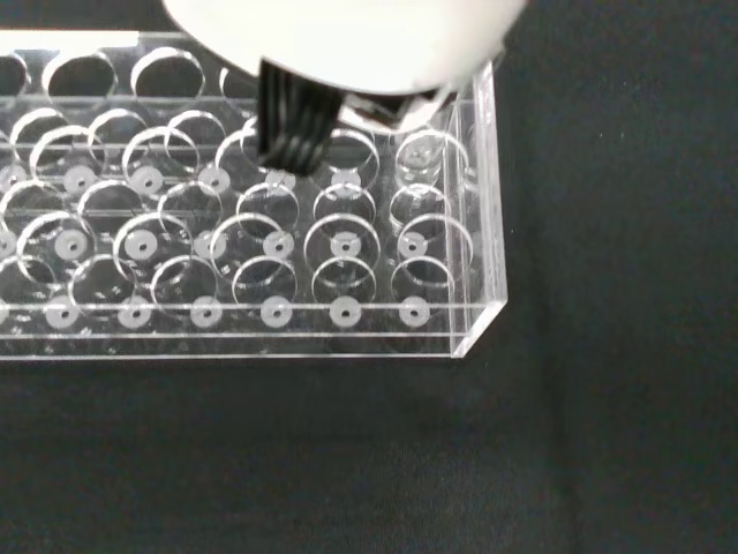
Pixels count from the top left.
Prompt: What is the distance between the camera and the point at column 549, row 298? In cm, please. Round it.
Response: approximately 25 centimetres

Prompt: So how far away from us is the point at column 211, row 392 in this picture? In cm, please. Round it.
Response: approximately 24 centimetres

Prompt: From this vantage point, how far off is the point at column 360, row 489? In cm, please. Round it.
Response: approximately 23 centimetres

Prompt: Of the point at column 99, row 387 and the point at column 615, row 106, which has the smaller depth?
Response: the point at column 99, row 387

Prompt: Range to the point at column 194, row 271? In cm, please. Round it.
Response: approximately 25 centimetres

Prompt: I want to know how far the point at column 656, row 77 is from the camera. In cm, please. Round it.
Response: approximately 28 centimetres

